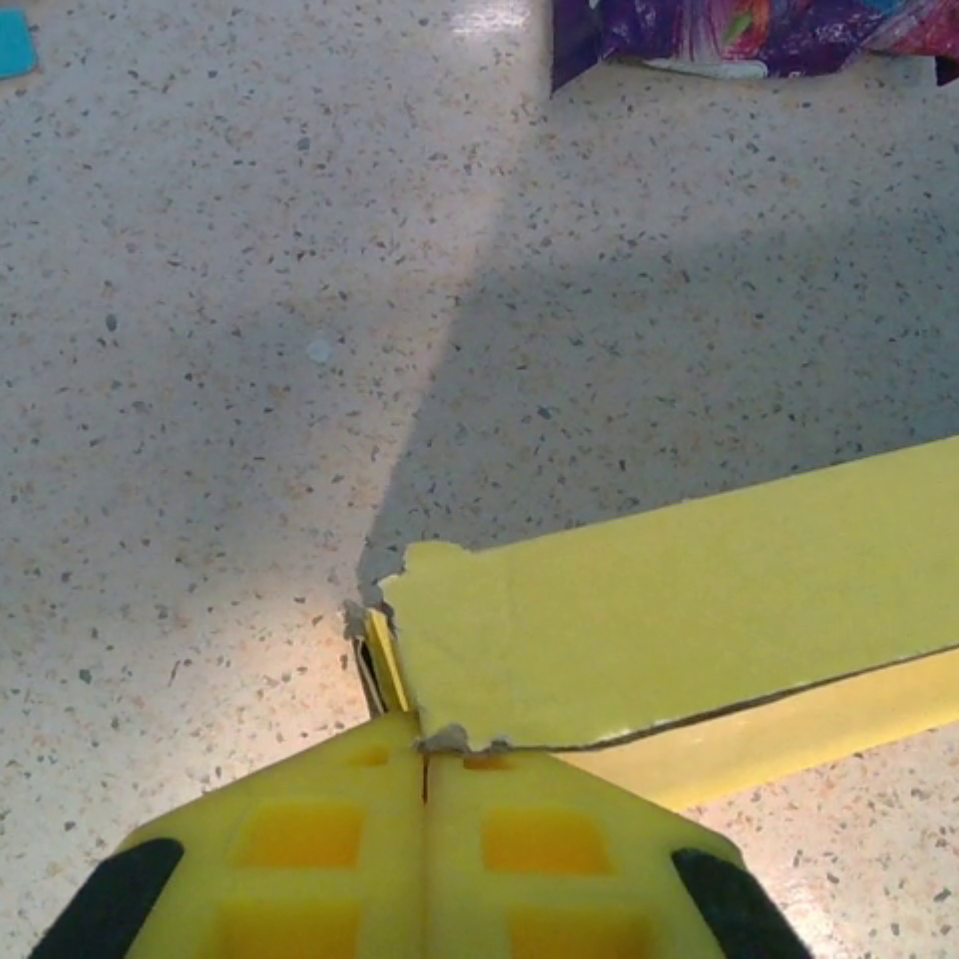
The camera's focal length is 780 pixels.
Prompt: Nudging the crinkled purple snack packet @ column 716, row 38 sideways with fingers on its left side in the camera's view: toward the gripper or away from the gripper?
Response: away from the gripper

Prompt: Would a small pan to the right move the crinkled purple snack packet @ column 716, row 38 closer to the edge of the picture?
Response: no

